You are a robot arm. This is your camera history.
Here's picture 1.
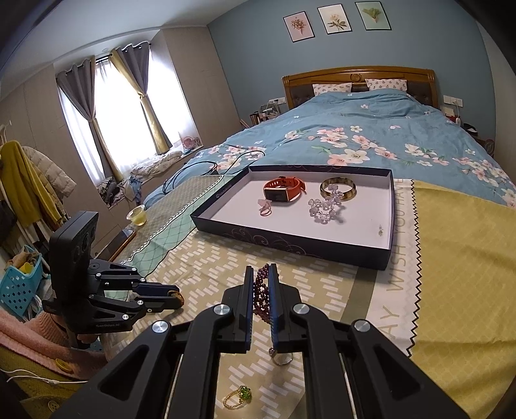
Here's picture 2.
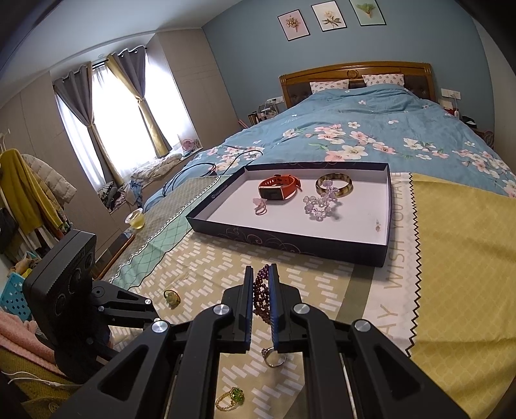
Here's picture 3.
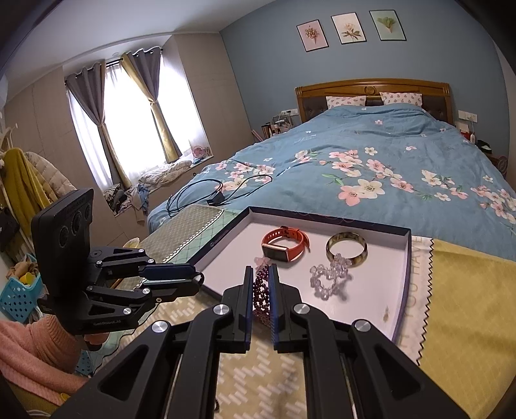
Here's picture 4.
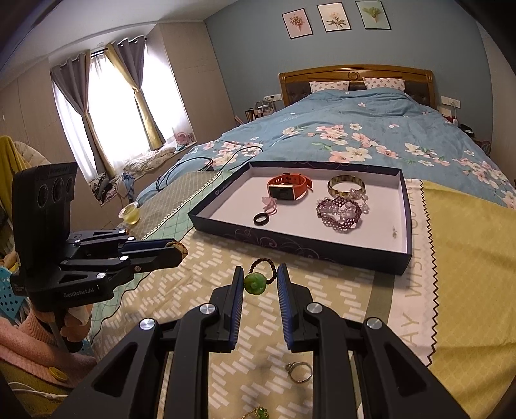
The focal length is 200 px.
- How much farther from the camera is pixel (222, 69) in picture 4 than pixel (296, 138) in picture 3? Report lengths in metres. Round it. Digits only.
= 1.1
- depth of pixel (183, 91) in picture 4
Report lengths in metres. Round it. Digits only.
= 2.0
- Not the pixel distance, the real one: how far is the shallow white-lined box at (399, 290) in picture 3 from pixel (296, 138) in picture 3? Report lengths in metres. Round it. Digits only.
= 1.2
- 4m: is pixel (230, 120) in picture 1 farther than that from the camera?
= No.
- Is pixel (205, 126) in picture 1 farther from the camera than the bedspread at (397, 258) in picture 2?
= Yes.
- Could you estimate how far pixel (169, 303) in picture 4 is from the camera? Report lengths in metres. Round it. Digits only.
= 0.2
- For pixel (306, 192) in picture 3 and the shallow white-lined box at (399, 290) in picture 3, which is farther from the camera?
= pixel (306, 192) in picture 3
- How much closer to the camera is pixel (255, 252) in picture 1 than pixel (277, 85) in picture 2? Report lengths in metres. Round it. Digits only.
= 1.9
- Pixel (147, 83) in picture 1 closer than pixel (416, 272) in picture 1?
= No.
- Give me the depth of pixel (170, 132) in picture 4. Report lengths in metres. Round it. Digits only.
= 2.4
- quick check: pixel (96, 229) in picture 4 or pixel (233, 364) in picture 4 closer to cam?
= pixel (233, 364) in picture 4
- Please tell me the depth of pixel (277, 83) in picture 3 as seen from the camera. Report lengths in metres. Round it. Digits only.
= 2.1
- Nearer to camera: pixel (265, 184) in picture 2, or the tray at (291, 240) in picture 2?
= tray at (291, 240) in picture 2
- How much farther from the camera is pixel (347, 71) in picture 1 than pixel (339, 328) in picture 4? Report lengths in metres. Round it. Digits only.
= 1.5
